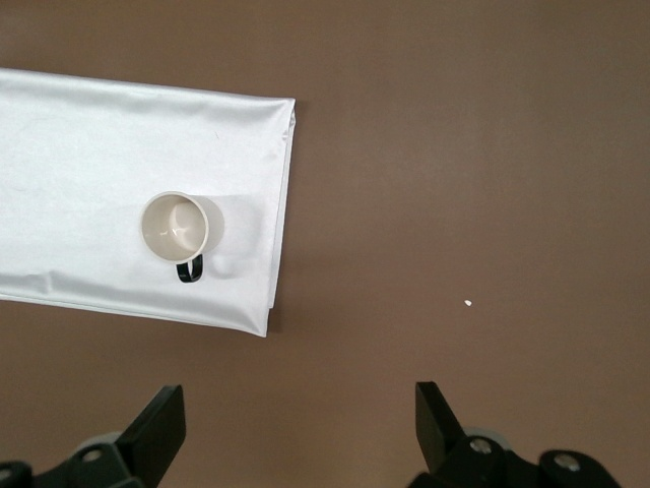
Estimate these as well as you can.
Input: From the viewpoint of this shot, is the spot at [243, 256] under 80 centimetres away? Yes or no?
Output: Yes.
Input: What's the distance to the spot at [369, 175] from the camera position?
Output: 57.2 centimetres, roughly.
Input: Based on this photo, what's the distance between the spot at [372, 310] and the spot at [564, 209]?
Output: Estimated: 31.3 centimetres.
